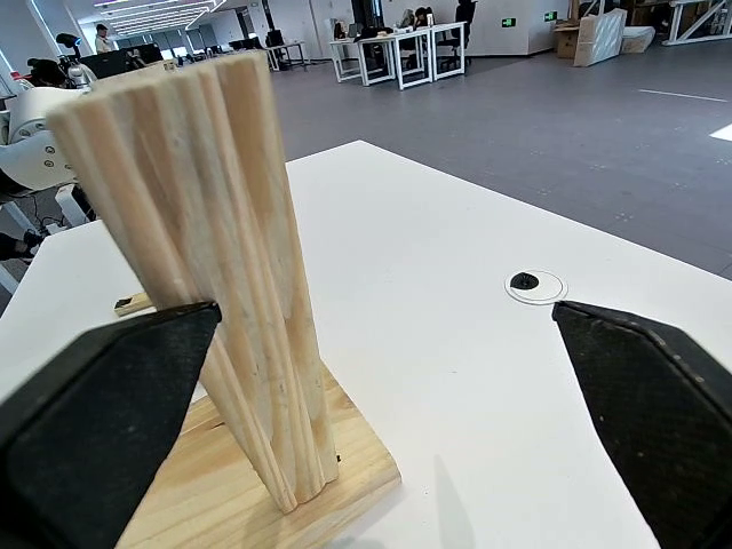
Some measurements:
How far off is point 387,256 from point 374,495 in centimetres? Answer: 30.1 cm.
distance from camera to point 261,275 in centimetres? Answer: 11.8 cm.
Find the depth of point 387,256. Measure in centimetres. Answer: 45.8 cm.
